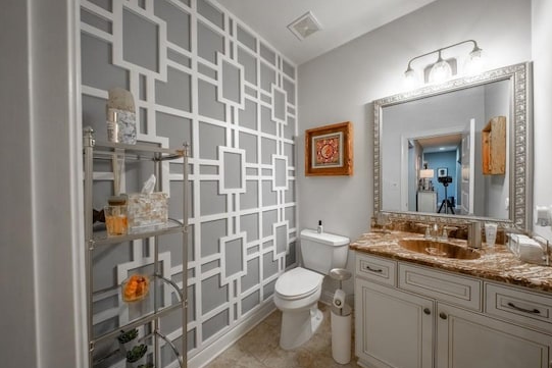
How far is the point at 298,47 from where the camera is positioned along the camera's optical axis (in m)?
2.00

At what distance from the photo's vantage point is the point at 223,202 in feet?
5.25

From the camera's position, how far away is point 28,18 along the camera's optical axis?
0.38 metres

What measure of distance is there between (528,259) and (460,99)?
1.03m

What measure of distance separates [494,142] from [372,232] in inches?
38.5

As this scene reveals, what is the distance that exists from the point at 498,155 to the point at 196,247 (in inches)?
78.7

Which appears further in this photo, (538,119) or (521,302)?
(538,119)

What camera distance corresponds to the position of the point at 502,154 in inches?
46.9

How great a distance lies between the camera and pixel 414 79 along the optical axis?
1.52 meters

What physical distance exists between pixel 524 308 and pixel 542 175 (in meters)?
0.73

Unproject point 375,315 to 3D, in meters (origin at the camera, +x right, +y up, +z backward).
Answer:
(0.61, -0.80, -1.23)

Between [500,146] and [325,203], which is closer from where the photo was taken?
[500,146]

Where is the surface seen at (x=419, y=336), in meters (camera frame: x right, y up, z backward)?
(0.77, -0.82, -1.06)

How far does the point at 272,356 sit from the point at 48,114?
1757 millimetres

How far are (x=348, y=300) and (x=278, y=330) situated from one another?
0.68 meters

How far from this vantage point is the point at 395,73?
162 centimetres

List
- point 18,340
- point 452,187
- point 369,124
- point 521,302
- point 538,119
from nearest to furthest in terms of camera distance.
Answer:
point 18,340 → point 521,302 → point 538,119 → point 452,187 → point 369,124

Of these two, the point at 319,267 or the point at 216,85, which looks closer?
the point at 216,85

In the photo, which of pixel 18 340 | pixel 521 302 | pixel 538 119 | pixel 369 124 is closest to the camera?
pixel 18 340

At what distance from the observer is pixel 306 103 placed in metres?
2.22

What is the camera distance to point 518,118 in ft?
3.70

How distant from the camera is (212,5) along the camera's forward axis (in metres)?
1.53

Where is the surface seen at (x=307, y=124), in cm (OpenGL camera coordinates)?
(35, 63, -222)
